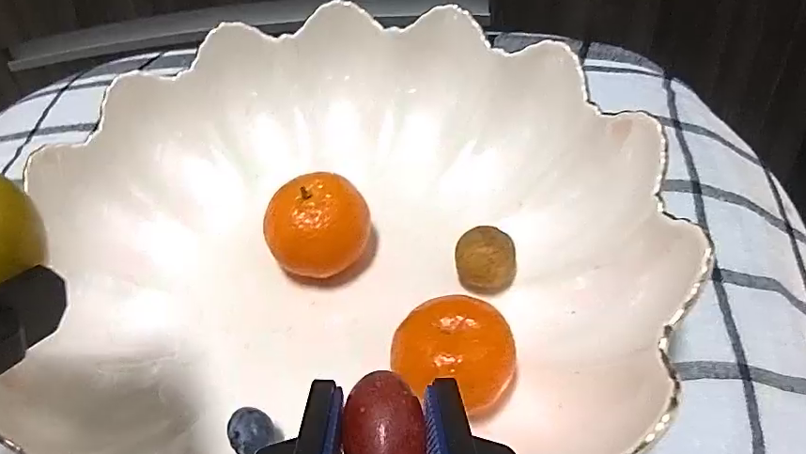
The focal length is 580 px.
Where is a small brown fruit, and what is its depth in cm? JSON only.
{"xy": [485, 259], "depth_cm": 23.4}
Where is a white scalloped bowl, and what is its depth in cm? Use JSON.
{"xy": [149, 159], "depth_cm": 28.3}
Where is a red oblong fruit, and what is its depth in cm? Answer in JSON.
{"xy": [381, 441], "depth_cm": 10.8}
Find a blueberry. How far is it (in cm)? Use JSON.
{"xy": [251, 431], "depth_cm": 19.6}
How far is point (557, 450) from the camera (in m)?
0.175
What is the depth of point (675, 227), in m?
0.187
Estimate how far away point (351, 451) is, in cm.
11.0
